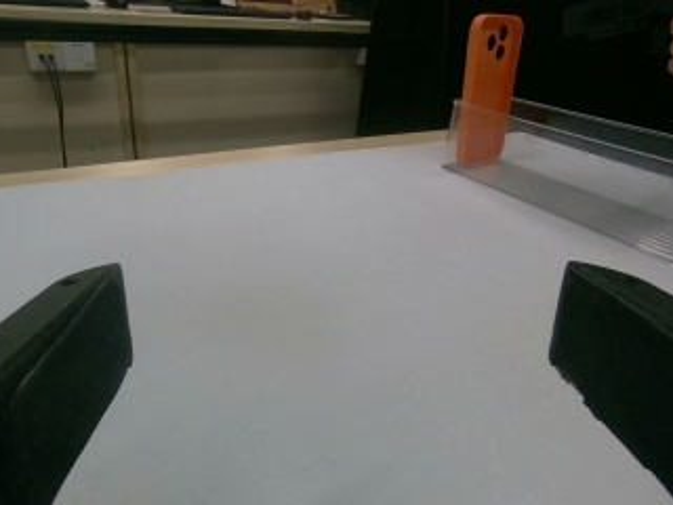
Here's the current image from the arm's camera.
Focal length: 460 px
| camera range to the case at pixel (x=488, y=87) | 508 millimetres. |
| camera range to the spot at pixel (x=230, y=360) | 223 millimetres. |
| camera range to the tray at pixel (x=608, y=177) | 391 millimetres. |
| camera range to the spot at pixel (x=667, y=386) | 74 millimetres. |
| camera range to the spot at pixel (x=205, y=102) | 1553 millimetres. |
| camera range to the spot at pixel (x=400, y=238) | 361 millimetres. |
